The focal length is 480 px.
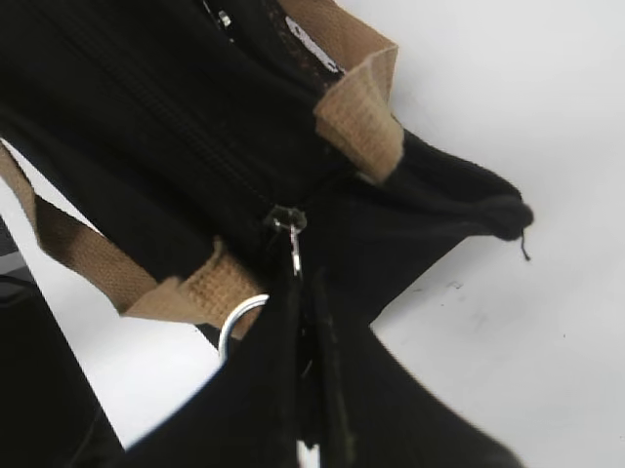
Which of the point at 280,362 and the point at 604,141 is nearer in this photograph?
the point at 280,362

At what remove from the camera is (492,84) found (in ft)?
0.987

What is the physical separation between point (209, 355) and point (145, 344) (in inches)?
1.73

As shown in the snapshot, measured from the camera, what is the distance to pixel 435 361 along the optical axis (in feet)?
0.967

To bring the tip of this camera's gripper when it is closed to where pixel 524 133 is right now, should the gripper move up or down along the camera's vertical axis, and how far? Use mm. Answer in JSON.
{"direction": "up", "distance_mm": 77}

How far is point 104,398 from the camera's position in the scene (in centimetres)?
31.9

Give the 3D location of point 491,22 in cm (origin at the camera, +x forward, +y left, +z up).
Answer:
(30.3, -11.1, 12.1)

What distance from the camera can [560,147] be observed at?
0.294 meters

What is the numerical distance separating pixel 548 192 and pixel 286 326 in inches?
9.90

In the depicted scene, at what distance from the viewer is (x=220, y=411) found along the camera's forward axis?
6.7 centimetres

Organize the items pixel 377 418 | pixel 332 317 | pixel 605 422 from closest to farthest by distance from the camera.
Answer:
1. pixel 377 418
2. pixel 332 317
3. pixel 605 422

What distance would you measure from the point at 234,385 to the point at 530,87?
28.7cm

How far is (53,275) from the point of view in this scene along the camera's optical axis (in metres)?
0.326

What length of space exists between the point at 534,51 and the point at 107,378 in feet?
1.130

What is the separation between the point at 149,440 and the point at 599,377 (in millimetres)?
299

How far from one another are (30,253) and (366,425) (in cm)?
33.3

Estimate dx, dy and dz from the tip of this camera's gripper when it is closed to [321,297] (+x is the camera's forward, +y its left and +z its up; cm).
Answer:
(-1.8, -0.3, 0.8)

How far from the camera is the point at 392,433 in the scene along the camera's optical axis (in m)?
0.061

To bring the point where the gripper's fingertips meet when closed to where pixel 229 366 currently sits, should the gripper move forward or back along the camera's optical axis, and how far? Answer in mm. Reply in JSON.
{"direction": "back", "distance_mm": 41}

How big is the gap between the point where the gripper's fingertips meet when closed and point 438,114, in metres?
0.218

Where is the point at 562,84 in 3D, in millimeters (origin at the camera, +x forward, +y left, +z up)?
(296, -152, 81)

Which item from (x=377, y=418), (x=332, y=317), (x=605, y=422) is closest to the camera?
(x=377, y=418)

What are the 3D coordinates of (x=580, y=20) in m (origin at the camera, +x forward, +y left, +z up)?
(0.297, -0.163, 0.120)

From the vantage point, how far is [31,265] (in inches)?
12.92

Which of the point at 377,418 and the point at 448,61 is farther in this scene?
the point at 448,61

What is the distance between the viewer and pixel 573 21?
297 mm

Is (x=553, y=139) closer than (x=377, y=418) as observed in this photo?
No
